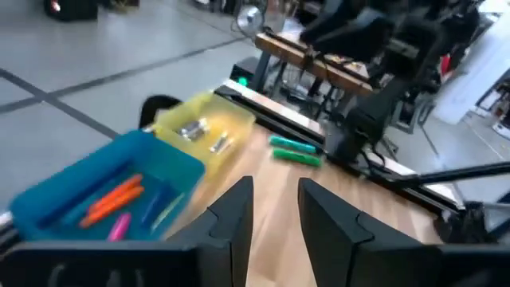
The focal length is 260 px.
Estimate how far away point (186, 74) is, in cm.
290.1
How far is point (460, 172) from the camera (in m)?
0.58
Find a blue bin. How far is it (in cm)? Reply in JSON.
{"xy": [49, 208], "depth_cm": 28.4}
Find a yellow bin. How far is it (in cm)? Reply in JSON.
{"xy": [231, 119], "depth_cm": 57.9}
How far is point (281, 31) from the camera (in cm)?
189.5
